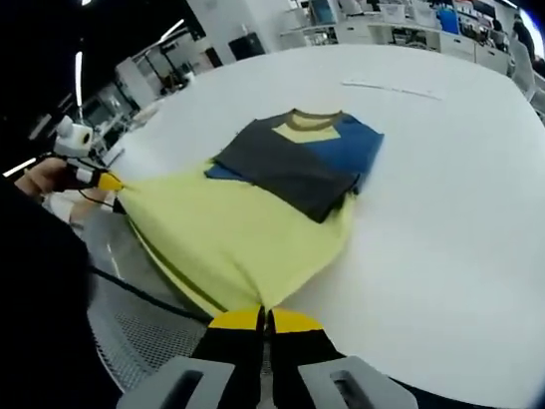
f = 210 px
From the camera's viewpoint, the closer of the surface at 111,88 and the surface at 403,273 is the surface at 403,273.
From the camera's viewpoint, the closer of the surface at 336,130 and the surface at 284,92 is the surface at 336,130.
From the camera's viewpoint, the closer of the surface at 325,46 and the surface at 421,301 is the surface at 421,301.
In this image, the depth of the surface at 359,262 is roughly 8.8 inches.
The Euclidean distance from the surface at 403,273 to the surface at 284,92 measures 23.4 inches.
